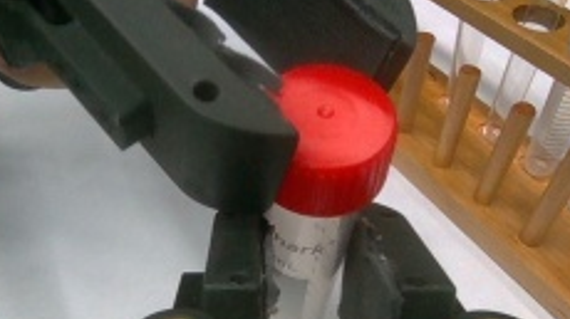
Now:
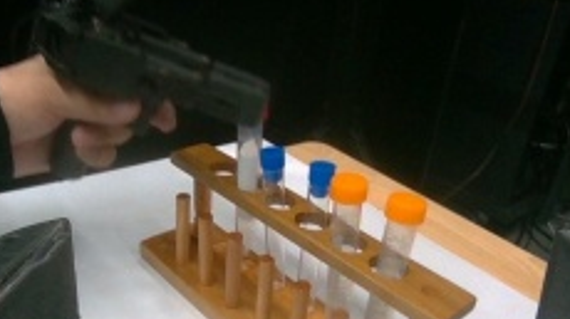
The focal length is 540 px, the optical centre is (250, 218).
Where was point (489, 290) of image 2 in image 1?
out of view
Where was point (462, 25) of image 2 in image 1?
out of view
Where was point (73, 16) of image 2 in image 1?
out of view
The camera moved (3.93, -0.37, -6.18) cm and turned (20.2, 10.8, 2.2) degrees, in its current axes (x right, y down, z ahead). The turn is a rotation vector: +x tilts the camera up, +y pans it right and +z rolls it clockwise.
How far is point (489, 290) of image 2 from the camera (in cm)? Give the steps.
Same point in image 1: out of view, so can't triangulate
Depth by eye: about 43.0 cm
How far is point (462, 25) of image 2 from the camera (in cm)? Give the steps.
Same point in image 1: out of view, so can't triangulate
Depth by eye: about 141.3 cm
